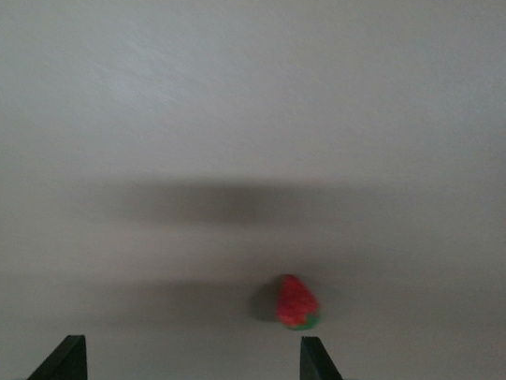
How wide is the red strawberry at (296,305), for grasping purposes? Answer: Just about 28 millimetres.
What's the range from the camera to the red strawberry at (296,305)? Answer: The camera is 256 millimetres from the red strawberry at (296,305).
